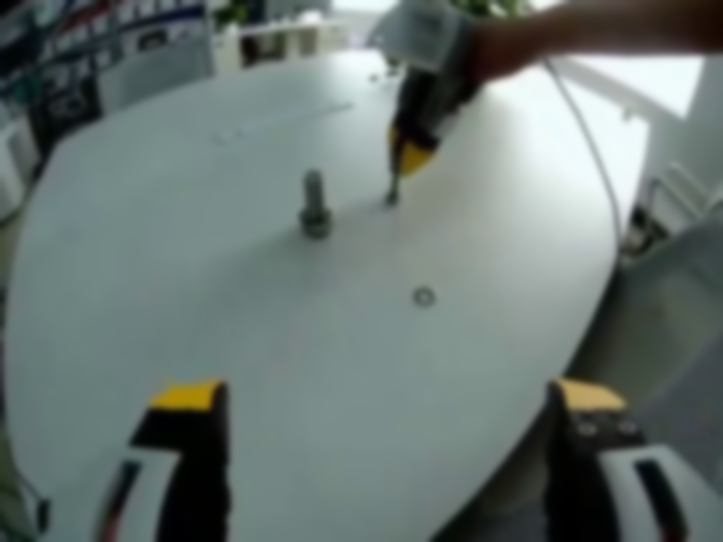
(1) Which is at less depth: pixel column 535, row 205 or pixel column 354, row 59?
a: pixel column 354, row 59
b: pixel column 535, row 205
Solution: b
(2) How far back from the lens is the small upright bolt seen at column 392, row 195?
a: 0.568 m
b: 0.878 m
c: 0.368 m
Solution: c
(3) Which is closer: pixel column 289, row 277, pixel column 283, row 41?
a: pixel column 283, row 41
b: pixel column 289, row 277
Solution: b
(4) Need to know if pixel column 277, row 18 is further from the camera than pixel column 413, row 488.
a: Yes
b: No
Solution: a
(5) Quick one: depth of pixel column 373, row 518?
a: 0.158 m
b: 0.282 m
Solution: a
